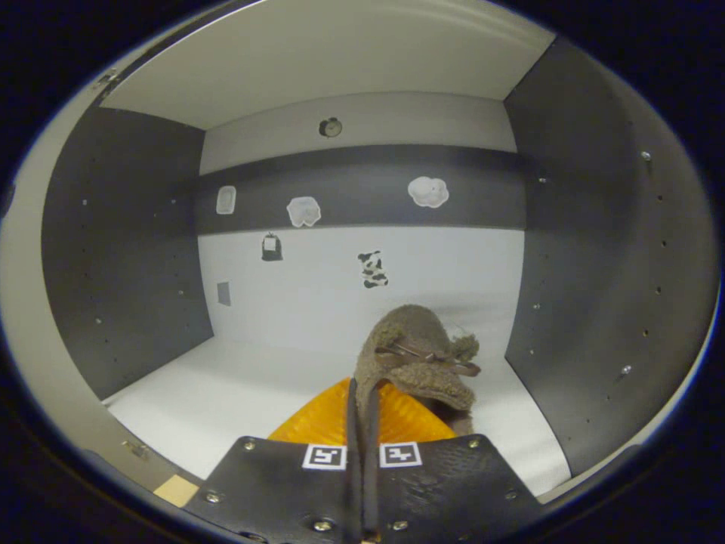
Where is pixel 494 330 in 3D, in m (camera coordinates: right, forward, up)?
(0.194, 0.308, -0.096)

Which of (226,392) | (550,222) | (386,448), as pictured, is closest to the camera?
(386,448)

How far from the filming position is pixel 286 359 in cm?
33.6

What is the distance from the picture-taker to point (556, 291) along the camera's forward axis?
7.63 inches

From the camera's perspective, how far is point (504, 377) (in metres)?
0.262

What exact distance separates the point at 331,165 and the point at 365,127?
0.080 meters

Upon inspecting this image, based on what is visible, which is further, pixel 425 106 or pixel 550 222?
pixel 425 106

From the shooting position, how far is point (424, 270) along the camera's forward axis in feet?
1.006

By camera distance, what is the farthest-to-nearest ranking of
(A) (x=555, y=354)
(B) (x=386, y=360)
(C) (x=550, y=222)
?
1. (C) (x=550, y=222)
2. (A) (x=555, y=354)
3. (B) (x=386, y=360)

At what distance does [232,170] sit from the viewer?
1.035ft

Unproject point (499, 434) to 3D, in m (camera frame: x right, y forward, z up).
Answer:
(0.136, 0.157, -0.180)

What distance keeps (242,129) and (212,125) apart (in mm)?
80

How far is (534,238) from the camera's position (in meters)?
0.244

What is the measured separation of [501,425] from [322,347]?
281 millimetres

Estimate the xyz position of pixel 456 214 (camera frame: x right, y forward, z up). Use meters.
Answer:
(0.120, 0.284, 0.083)

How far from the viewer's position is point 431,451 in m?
0.059

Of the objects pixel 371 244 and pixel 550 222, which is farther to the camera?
pixel 371 244

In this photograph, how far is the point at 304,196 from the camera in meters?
0.309

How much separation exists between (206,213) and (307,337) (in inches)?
11.43

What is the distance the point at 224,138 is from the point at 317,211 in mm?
244

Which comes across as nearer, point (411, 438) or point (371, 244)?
point (411, 438)

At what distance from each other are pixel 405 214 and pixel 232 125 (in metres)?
0.347

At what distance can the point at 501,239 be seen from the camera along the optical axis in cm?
28.0
